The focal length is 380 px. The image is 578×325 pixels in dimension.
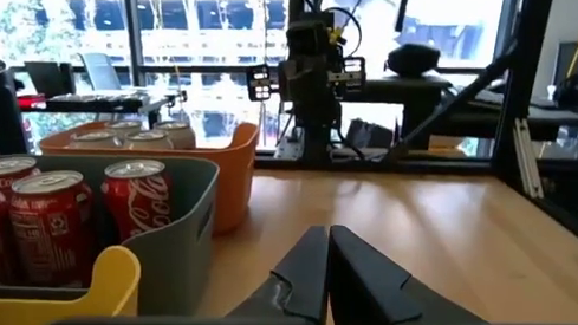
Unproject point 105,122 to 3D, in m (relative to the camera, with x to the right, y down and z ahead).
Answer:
(-0.291, -0.064, 0.602)

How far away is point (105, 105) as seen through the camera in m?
1.956

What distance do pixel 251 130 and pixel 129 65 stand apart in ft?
10.456

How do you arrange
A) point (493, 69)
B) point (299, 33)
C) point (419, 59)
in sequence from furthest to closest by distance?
1. point (419, 59)
2. point (493, 69)
3. point (299, 33)

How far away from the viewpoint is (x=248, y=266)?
44.9 centimetres

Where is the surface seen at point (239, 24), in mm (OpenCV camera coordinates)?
(-427, -1180, 3302)

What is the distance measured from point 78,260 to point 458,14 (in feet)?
12.309

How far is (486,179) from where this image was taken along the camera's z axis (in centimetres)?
77.7

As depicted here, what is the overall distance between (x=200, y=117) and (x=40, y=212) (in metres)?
3.176

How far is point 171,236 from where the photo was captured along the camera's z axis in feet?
0.952

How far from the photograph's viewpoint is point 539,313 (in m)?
0.381

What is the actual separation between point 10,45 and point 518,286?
4105 millimetres

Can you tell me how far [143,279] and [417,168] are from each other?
644 mm

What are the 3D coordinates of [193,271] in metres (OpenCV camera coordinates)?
(-0.084, 0.095, 0.329)

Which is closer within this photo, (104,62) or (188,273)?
(188,273)

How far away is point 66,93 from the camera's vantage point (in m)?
2.217

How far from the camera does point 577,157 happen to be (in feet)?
2.766

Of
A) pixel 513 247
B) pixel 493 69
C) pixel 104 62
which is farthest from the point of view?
pixel 104 62

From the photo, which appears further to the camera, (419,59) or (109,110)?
(109,110)

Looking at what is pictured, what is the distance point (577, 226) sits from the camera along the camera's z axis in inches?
21.91

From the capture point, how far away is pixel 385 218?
587mm

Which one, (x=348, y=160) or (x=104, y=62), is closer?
(x=348, y=160)

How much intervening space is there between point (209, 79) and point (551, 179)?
9.558ft
